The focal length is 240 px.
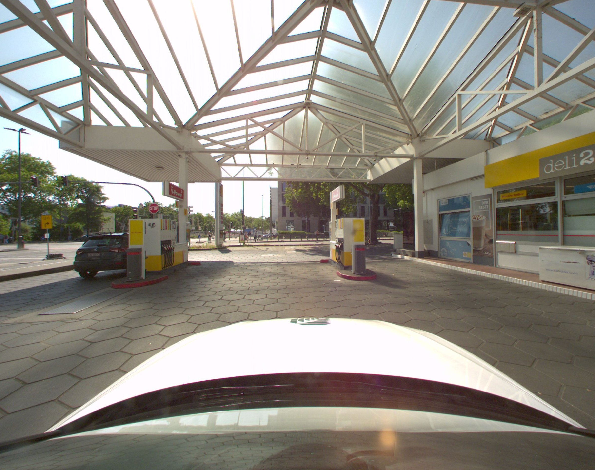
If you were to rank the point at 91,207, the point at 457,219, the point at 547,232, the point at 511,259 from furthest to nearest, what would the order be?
1. the point at 91,207
2. the point at 457,219
3. the point at 511,259
4. the point at 547,232

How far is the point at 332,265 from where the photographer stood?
10121 mm

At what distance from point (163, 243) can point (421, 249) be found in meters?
11.0

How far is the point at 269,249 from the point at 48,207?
60.9m

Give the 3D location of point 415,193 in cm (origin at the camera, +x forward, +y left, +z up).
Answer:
(1150, -584, 200)

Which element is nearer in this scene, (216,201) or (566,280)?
(566,280)

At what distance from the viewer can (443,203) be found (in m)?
10.9

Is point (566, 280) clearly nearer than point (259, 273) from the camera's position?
Yes

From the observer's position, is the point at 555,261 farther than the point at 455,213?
No

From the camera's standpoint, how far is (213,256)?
14.7 meters

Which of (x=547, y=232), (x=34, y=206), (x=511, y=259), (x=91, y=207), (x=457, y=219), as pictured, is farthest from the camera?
(x=91, y=207)

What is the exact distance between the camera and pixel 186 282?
7.39m

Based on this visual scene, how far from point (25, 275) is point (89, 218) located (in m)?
62.2

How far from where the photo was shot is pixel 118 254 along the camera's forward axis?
8258mm

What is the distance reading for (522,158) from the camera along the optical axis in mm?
6954

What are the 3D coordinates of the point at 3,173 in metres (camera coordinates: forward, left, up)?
(49.68, 58.38, 12.14)

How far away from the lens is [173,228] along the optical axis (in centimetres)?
912

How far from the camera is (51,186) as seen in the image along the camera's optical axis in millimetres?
52133

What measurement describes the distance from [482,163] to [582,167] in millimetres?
3219

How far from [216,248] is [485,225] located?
58.5 feet

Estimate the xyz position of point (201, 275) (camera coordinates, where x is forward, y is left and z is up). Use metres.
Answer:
(8.51, 3.34, -1.38)

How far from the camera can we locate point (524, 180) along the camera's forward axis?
7.18 metres

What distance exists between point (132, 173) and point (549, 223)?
1859 centimetres
